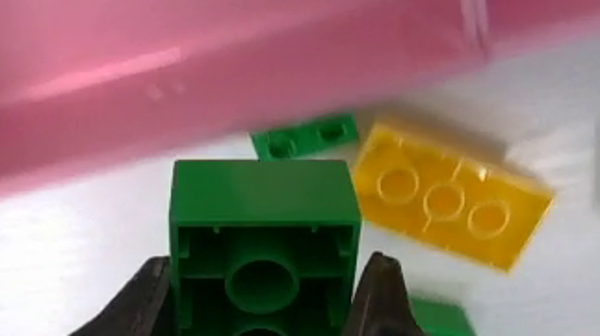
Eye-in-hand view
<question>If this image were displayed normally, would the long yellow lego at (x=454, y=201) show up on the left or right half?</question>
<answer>Right</answer>
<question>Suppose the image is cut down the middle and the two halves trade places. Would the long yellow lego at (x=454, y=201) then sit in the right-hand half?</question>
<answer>No</answer>
